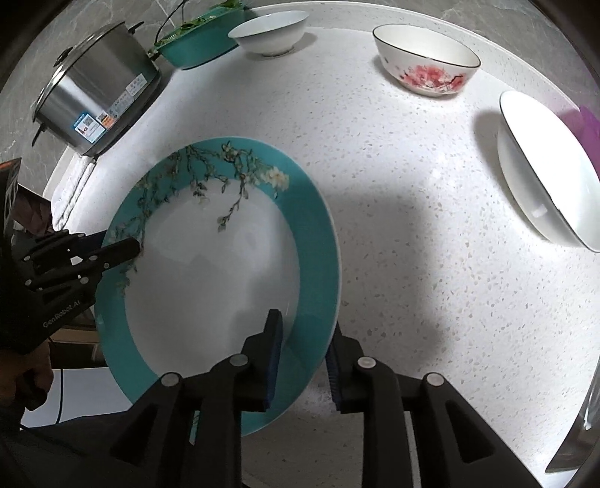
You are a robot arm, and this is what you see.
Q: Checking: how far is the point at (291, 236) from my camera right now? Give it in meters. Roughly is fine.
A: Roughly 0.13 meters.
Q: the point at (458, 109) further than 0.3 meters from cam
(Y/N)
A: N
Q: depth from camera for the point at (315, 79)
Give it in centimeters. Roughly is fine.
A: I'd say 20 centimeters.
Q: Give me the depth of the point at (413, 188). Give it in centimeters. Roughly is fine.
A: Maybe 15 centimeters.
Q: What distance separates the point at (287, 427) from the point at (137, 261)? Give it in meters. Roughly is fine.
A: Around 0.19 meters.
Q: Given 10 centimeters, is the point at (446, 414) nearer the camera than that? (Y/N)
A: Y
